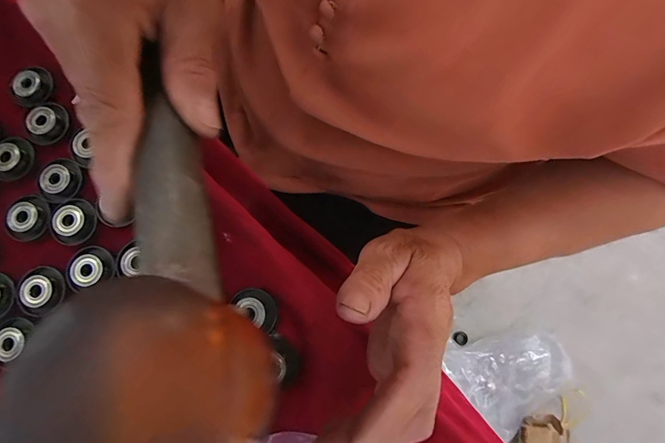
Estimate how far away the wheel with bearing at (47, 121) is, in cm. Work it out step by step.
Edges: (24, 123), (70, 123)
Real size ≈ 3.4 cm
Size in the image = 70 - 24 = 46 px
Focal length ≈ 360 px
Depth = focal length * real size / size in the image = 360 * 3.4 / 46 = 26.6 cm
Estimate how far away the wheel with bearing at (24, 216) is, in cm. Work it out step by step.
Edges: (27, 196), (27, 241)
Real size ≈ 3.1 cm
Size in the image = 241 - 196 = 45 px
Depth = focal length * real size / size in the image = 360 * 3.1 / 45 = 24.8 cm
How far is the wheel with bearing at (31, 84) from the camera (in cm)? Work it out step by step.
Edges: (10, 87), (53, 87)
Real size ≈ 3.3 cm
Size in the image = 53 - 10 = 43 px
Depth = focal length * real size / size in the image = 360 * 3.3 / 43 = 27.6 cm
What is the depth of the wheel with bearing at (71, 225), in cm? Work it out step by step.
Edges: (49, 222), (97, 222)
Real size ≈ 3.3 cm
Size in the image = 97 - 49 = 48 px
Depth = focal length * real size / size in the image = 360 * 3.3 / 48 = 24.8 cm
